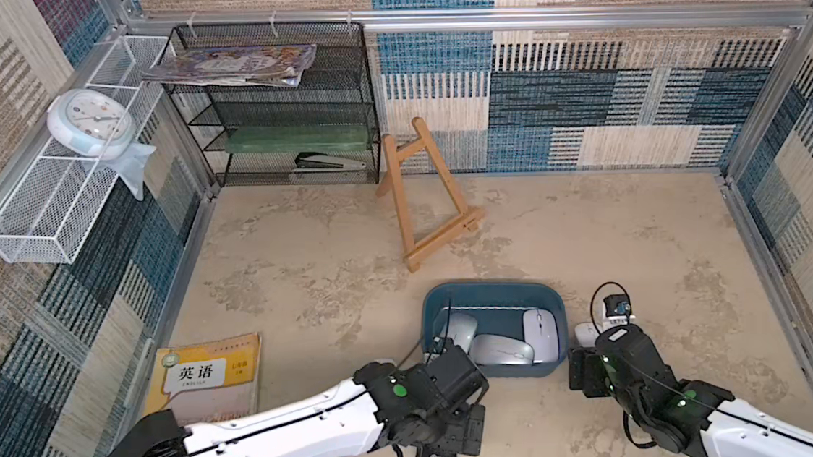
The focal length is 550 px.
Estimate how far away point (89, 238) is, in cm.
69.8
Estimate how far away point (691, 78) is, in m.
1.089
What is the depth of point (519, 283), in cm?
105.7
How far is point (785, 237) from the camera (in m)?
1.089
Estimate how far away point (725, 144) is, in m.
1.214
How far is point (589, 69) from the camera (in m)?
1.070
